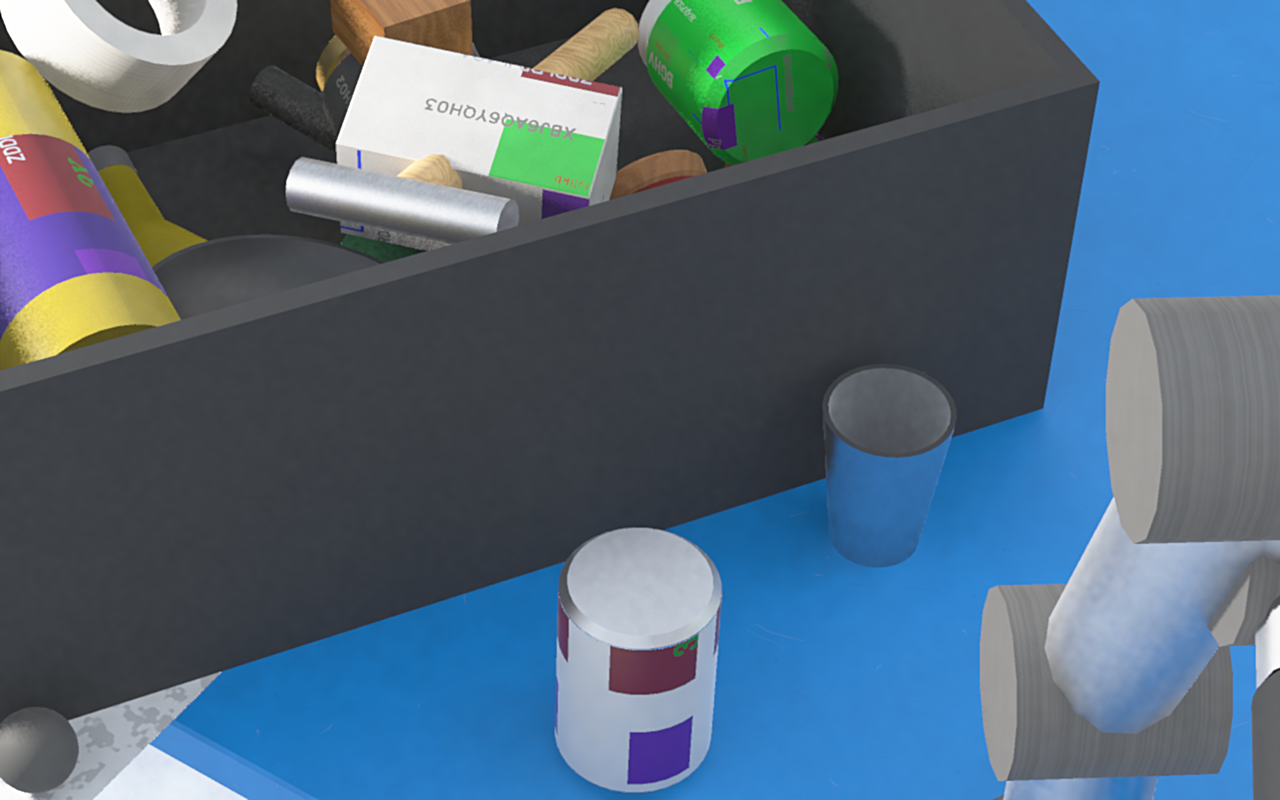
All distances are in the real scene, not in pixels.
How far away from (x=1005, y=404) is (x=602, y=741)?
0.331 meters

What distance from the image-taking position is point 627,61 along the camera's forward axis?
1.839 metres

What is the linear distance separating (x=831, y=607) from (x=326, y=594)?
9.87 inches

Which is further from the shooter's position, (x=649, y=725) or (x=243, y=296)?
(x=243, y=296)

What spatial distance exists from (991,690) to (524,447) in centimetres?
29.2

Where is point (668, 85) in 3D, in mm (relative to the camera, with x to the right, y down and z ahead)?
(15, -170, 1667)

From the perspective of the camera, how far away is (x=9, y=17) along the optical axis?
1.550 m

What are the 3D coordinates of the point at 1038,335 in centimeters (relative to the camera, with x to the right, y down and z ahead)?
(20.6, -3.3, 159.8)

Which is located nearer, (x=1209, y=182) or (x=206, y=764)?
(x=206, y=764)

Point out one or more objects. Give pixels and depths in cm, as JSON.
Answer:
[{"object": "cup", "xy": [880, 483], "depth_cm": 150.2}, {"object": "hammer", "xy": [432, 177], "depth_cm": 147.9}]

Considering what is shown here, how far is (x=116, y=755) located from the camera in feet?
4.760

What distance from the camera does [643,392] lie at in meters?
1.491

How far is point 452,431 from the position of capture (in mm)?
1450

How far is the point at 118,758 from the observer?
1.450m

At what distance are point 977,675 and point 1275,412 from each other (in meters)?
0.534

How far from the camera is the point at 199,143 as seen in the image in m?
1.771

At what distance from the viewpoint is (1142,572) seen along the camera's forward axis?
43.50 inches

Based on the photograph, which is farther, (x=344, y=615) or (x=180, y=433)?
(x=344, y=615)
